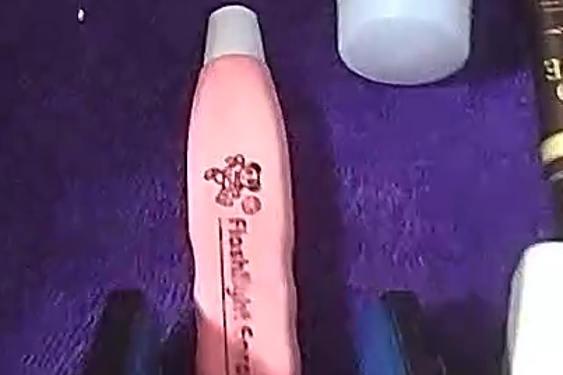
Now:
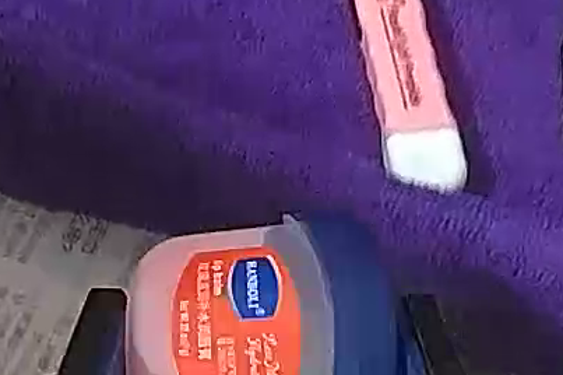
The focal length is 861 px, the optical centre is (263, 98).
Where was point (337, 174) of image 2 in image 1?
out of view
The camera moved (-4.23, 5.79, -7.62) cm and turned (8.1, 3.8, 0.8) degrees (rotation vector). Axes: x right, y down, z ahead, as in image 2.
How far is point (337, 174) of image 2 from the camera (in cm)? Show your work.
Same point in image 1: out of view, so can't triangulate
Depth by eye: about 15.0 cm
